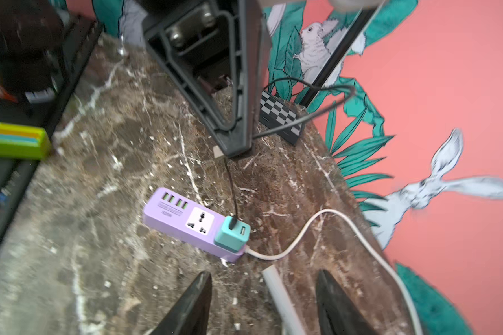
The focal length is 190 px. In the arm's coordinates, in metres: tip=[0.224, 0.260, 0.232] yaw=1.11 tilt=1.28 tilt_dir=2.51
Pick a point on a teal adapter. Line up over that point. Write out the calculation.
Teal adapter: pixel (232, 234)
Where the gripper would land: (176, 332)
Offset right in the picture ≈ 0.029 m
Offset up in the picture ≈ 0.092 m
Picture right, in the arm's axes = (cos(yaw), sin(yaw)) = (cos(1.11), sin(1.11)) = (0.445, 0.896)
Picture up, in the arm's axes = (-sin(yaw), cos(yaw)) = (-0.896, 0.445)
Move = offset right · picture right + offset up · picture up = 0.029 · (0.445, 0.896) + 0.092 · (-0.896, 0.445) = (-0.070, 0.067) m
Target = tip + move = (0.224, 0.260) + (-0.070, 0.067) = (0.154, 0.327) m
Distance to move = √((-0.070)² + 0.067²) = 0.097 m
Lined up before the move (within 0.02 m)? 0.097 ≥ 0.02, so no
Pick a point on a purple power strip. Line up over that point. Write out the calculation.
Purple power strip: pixel (181, 215)
Where the gripper would land: (176, 332)
Offset right in the picture ≈ -0.037 m (measured parallel to the ground, though from here the point appears right of the landing spot)
Offset up in the picture ≈ 0.122 m
Picture right, in the arm's axes = (cos(yaw), sin(yaw)) = (cos(1.11), sin(1.11)) = (0.445, 0.896)
Picture up, in the arm's axes = (-sin(yaw), cos(yaw)) = (-0.896, 0.445)
Move = offset right · picture right + offset up · picture up = -0.037 · (0.445, 0.896) + 0.122 · (-0.896, 0.445) = (-0.126, 0.021) m
Target = tip + move = (0.224, 0.260) + (-0.126, 0.021) = (0.098, 0.281) m
Distance to move = √((-0.126)² + 0.021²) = 0.128 m
Lined up before the move (within 0.02 m)? 0.128 ≥ 0.02, so no
